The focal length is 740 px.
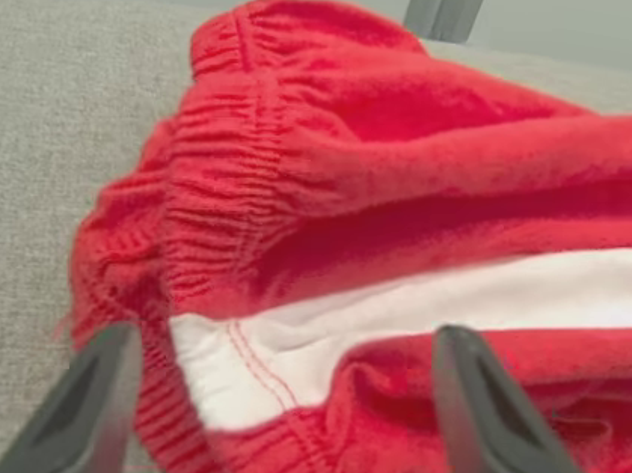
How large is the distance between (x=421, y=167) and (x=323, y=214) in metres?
0.020

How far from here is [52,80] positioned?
248mm

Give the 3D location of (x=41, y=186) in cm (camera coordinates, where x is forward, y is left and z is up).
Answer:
(20.2, 7.6, 1.4)

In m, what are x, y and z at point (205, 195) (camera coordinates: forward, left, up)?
(0.119, 0.018, 0.007)

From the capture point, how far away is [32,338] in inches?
6.31

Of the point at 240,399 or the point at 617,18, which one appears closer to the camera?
the point at 240,399

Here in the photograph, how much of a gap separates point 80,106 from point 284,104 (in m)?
0.130

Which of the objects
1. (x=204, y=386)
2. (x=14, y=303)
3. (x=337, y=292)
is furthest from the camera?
(x=14, y=303)

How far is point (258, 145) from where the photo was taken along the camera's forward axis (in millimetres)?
122

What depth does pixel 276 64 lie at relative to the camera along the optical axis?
0.610ft

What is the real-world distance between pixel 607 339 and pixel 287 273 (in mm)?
60

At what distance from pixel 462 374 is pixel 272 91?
6.6 cm

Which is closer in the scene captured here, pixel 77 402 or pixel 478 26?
pixel 77 402

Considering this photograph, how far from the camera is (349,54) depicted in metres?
0.156

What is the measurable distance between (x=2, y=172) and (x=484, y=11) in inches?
23.82

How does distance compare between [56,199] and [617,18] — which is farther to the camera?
[617,18]

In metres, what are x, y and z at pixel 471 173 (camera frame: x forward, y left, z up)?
(0.141, -0.029, 0.012)

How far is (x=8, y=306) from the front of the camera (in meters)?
0.166

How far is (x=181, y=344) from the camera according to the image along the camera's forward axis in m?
0.119

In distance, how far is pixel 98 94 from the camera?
0.248 m

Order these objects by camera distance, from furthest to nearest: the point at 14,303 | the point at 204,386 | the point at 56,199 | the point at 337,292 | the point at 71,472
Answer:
the point at 56,199, the point at 14,303, the point at 337,292, the point at 204,386, the point at 71,472

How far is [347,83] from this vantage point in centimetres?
14.2
